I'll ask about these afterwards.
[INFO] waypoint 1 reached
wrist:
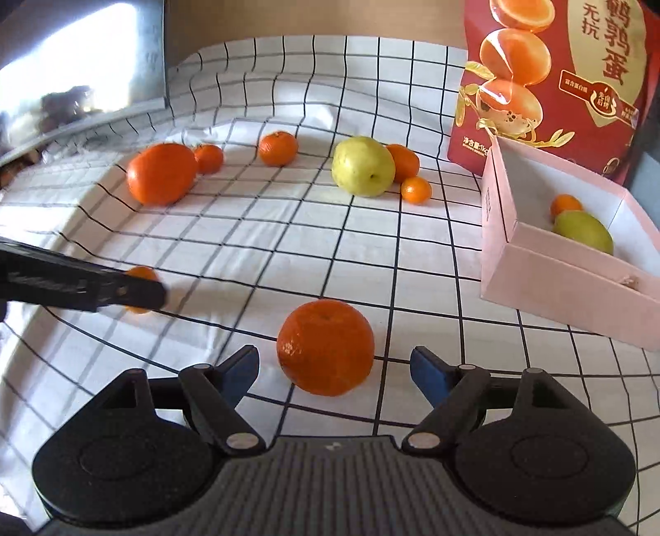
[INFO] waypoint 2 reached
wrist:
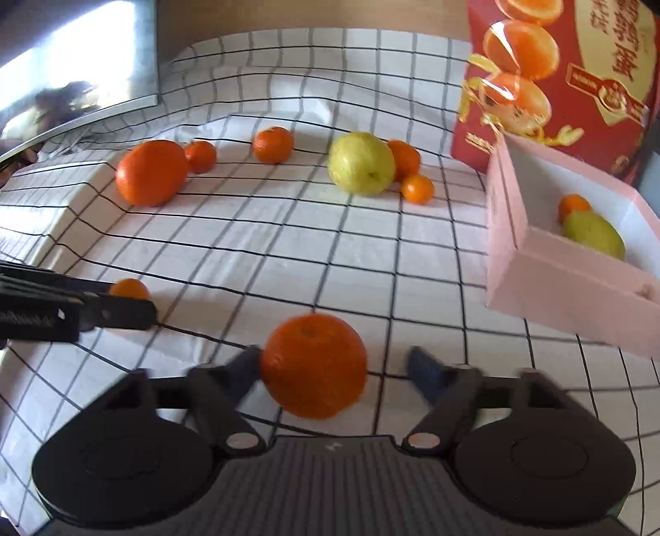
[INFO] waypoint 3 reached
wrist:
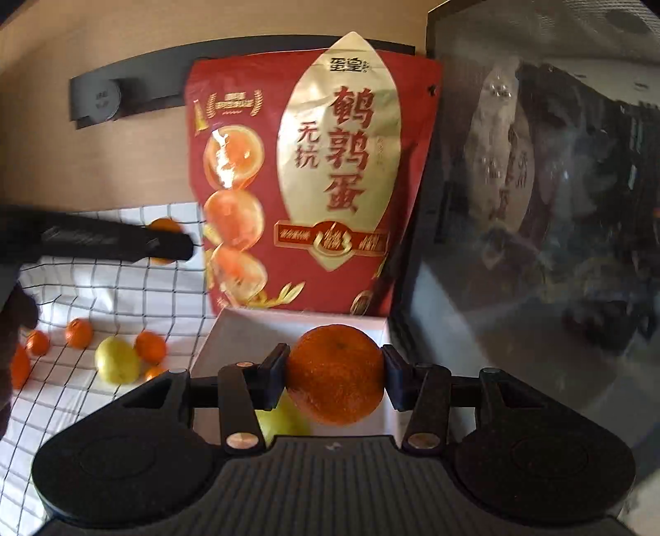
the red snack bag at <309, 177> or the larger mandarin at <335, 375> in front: The larger mandarin.
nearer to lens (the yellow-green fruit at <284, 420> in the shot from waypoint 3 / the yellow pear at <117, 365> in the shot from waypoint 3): The yellow-green fruit.
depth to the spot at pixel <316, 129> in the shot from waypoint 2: 34 centimeters.
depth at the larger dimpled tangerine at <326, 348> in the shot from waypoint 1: 12 centimeters.
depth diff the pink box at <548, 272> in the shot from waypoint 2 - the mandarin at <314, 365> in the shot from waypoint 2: 4 centimeters.
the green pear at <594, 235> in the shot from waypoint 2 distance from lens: 17 centimeters.
